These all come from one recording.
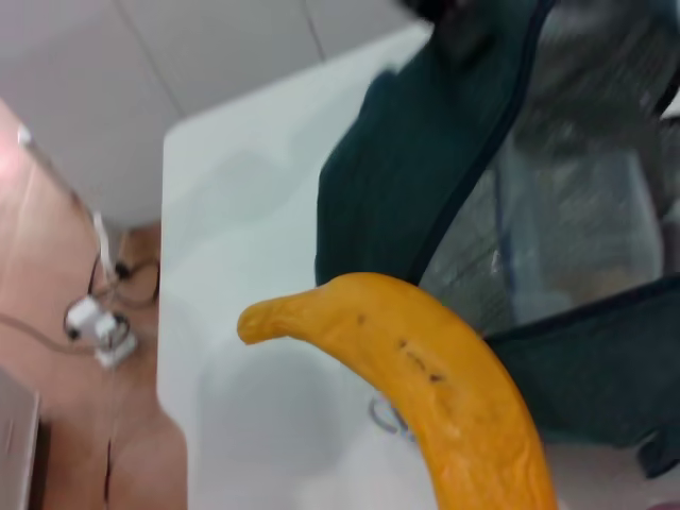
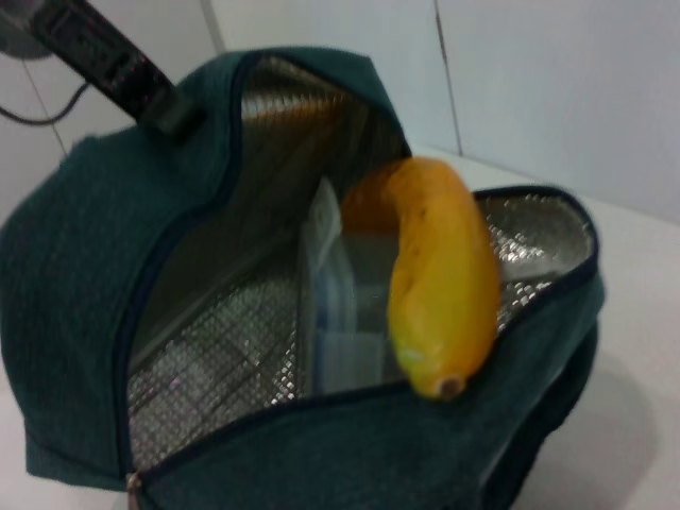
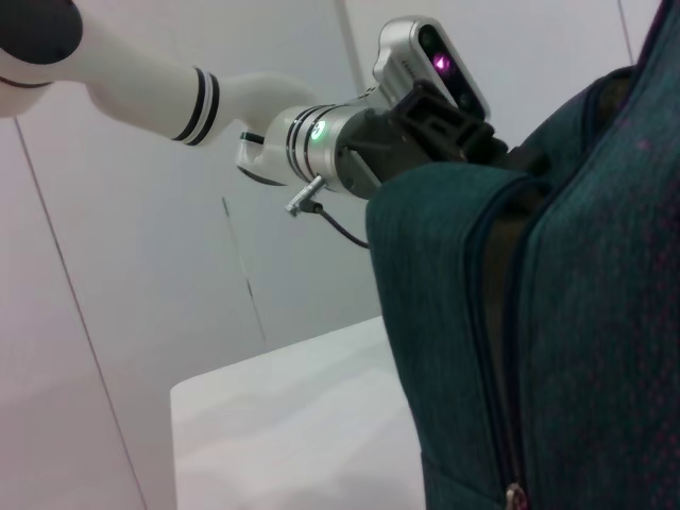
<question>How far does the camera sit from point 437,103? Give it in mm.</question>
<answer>305</answer>
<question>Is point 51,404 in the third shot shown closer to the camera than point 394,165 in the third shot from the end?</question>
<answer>no</answer>
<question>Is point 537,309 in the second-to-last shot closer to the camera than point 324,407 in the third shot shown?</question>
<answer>yes</answer>
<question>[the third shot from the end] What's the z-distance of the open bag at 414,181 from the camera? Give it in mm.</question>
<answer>260</answer>
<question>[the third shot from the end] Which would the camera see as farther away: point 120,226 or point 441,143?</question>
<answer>point 120,226</answer>
